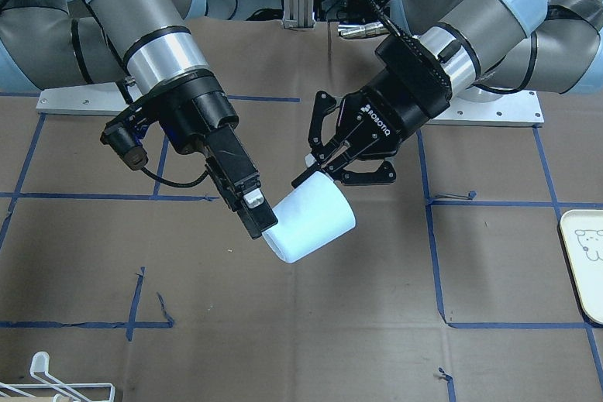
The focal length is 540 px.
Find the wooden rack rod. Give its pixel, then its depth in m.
(53, 401), 0.608 m
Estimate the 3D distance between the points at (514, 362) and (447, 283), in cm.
16.3
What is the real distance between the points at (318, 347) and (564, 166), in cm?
59.8
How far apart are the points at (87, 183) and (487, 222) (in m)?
0.724
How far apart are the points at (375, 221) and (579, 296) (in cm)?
36.4
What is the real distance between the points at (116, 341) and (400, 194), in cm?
53.9
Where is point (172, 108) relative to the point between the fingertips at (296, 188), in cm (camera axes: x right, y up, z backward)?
-11.9, 7.4, 6.0
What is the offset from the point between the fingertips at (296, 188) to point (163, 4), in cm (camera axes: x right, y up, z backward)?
-12.9, 17.9, 5.4
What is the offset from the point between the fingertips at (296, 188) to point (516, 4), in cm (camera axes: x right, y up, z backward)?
23.1, 18.8, 3.4
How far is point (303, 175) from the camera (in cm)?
58.4
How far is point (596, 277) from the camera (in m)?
0.919
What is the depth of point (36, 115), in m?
1.046
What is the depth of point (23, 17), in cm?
59.8
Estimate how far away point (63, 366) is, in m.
0.803
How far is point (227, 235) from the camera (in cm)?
93.1
